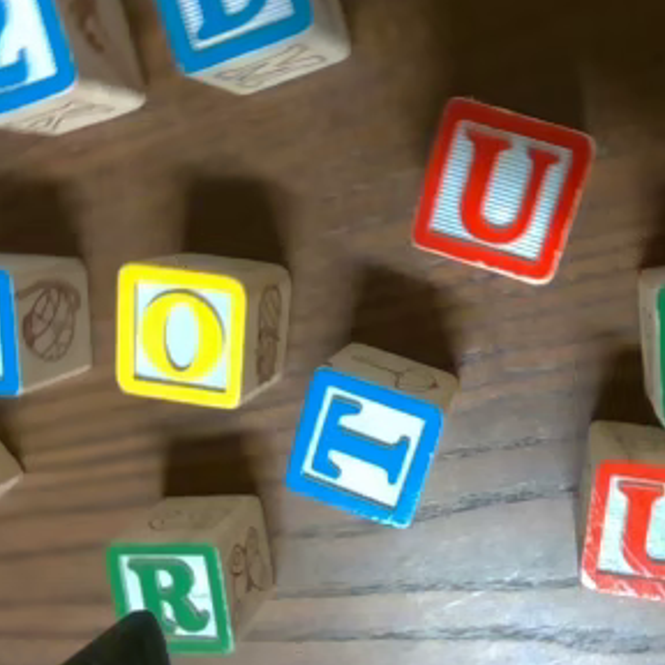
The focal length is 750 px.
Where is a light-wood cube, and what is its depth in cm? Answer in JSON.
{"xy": [190, 571], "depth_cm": 17.9}
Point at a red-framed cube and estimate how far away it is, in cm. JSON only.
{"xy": [509, 160], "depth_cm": 14.6}
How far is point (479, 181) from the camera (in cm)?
14.8
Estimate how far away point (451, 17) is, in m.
0.170
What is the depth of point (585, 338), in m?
0.181
